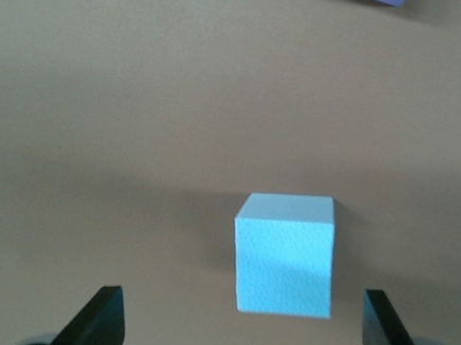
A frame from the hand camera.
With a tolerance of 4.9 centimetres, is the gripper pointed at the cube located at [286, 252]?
Yes.
